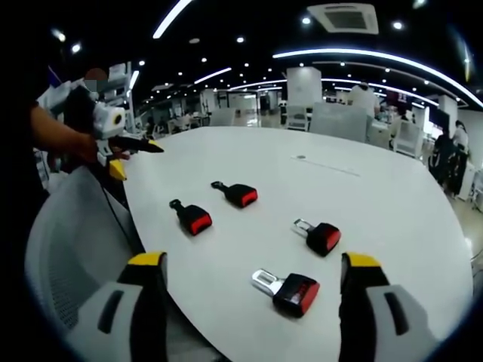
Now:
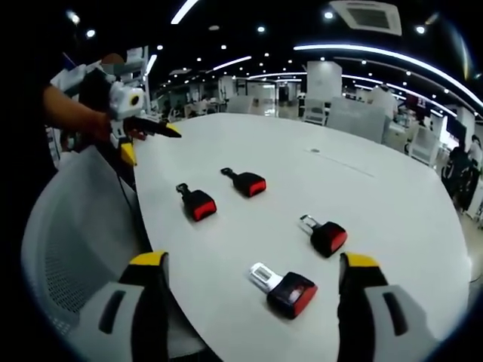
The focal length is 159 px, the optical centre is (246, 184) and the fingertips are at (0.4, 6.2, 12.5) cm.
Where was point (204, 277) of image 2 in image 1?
[207, 288]
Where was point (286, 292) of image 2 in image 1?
[291, 293]
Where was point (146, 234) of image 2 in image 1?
[142, 248]
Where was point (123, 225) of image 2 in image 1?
[117, 244]
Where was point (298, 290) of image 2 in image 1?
[302, 289]
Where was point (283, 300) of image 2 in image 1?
[289, 300]
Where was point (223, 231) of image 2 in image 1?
[220, 243]
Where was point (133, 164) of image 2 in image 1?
[123, 178]
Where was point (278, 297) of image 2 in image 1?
[284, 298]
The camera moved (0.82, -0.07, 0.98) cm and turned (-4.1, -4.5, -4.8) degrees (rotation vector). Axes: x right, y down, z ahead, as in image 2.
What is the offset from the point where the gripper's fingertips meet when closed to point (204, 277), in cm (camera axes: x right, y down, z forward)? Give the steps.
Same point in image 1: (207, 288)
Lens distortion: too large to triangulate
Depth ≈ 18.5 cm
Right of the camera ≈ -5.9 cm
Down from the camera ≈ 12.8 cm
From the fingertips = (right, down, depth) - fingertips = (-5.9, 12.8, 18.5) - (0.4, 6.2, 12.5) = (-6.3, 6.6, 6.0) cm
Between the fingers? no
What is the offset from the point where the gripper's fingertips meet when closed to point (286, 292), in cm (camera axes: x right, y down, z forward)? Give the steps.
Same point in image 1: (291, 293)
Lens distortion: too large to triangulate
Depth ≈ 13.9 cm
Right of the camera ≈ 4.3 cm
Down from the camera ≈ 11.7 cm
From the fingertips = (right, down, depth) - fingertips = (4.3, 11.7, 13.9) - (0.4, 6.2, 12.5) = (3.9, 5.5, 1.4) cm
Between the fingers? no
